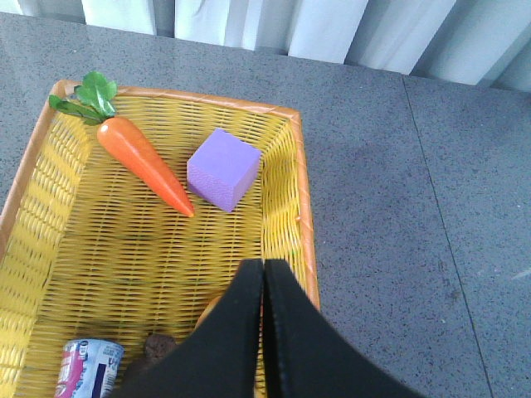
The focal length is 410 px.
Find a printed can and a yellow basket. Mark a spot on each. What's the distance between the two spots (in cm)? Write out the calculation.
Printed can: at (91, 360), depth ≈ 33.1 cm
Yellow basket: at (102, 263), depth ≈ 41.9 cm
Difference across the image ≈ 6.7 cm
Depth difference = 41.9 - 33.1 = 8.8 cm
Straight-line distance = √(difference across the image² + depth difference²) = √(6.7² + 8.8²) = 11.1 cm
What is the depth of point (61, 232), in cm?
42.4
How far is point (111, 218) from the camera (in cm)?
44.6
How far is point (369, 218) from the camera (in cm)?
52.8
